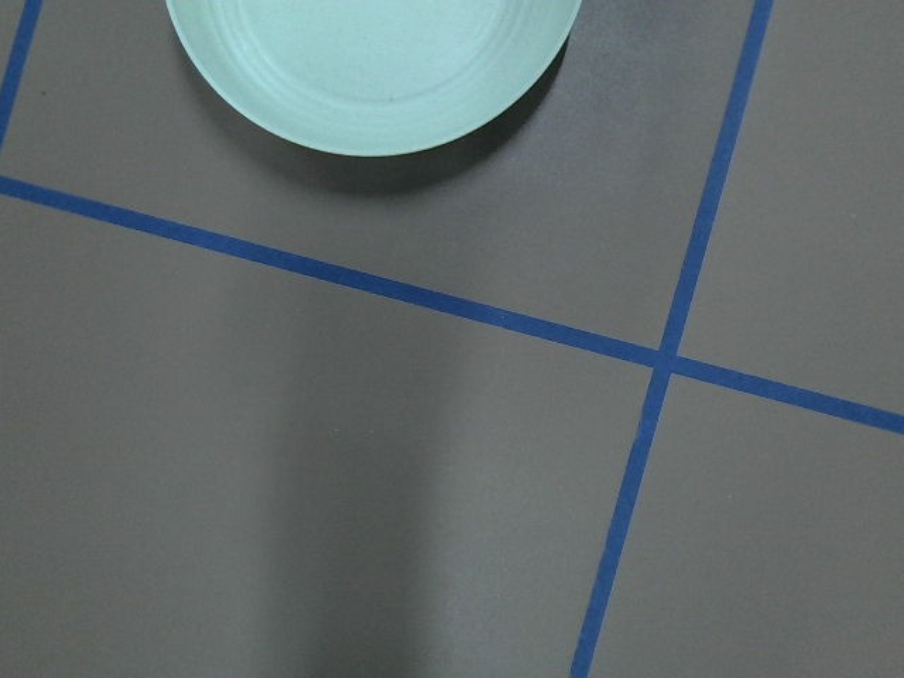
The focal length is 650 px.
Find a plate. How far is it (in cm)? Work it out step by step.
Position in the image: (343, 76)
Edge pixels: (204, 77), (538, 77)
Size in the image = 538 − 204 = 334 px
Real size ≈ 17.5 cm
Distance from the camera = focal length × real size ÷ size in the image = 650 × 17.5 ÷ 334 = 34.1 cm
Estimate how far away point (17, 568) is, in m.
0.378
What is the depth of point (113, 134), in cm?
37.5
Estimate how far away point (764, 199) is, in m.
0.363
